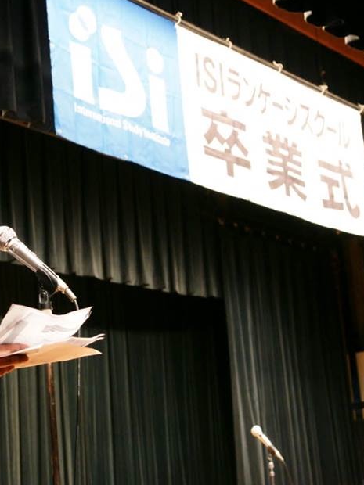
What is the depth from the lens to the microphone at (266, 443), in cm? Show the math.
Opposite edges: (251, 427), (284, 461)
Physical size parallel to the image plane ≈ 22.2 cm
Apparent size = √((284 − 251)² + (461 − 427)²) = 47 px
Focal length ≈ 890 px
Distance from the camera = focal length × physical size / apparent size = 890 × 22.2 / 47 = 420.4 cm
